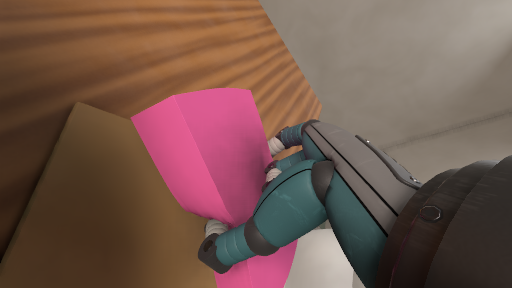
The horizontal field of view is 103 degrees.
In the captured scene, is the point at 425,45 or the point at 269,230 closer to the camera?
the point at 269,230

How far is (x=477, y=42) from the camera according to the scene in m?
1.513

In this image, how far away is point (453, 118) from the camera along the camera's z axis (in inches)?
72.37

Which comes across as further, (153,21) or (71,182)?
(153,21)

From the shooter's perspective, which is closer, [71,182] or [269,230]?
[269,230]

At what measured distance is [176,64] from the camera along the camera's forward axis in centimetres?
21.6

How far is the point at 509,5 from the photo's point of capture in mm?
1361

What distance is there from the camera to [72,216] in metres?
0.117

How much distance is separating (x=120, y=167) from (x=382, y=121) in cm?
239.1

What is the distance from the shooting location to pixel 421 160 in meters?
1.818

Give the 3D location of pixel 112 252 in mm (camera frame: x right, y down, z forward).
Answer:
(-87, 66, 124)

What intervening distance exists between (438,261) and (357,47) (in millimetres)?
2156

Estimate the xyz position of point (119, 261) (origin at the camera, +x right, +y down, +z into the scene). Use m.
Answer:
(-0.083, 0.072, 0.125)

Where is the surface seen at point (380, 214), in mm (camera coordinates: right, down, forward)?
(32, 18, 53)

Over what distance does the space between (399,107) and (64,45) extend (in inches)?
93.05

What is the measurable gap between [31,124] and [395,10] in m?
2.150

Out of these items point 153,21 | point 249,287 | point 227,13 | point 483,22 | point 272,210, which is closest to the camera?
point 272,210

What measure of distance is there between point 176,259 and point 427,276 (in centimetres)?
15.7

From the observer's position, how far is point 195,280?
154 mm

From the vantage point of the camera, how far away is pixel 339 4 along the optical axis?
168.6 cm

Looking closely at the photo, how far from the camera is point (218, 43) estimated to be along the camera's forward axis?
0.284 meters

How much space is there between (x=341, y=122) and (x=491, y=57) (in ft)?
3.819

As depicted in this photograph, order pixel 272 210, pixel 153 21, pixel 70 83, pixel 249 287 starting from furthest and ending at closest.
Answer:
1. pixel 153 21
2. pixel 70 83
3. pixel 249 287
4. pixel 272 210
